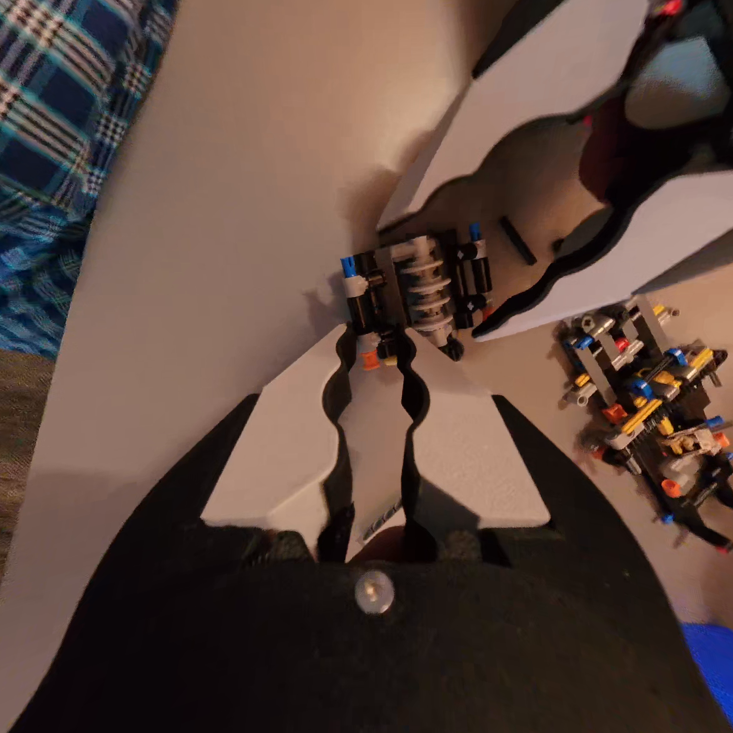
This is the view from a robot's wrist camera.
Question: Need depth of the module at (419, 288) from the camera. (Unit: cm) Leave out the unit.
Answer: 14.2

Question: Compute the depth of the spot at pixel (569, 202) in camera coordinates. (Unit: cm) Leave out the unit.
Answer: 18.2

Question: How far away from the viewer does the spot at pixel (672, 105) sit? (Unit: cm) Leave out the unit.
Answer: 10.0

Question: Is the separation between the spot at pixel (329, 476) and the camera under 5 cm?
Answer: No

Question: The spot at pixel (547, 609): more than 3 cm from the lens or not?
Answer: Yes

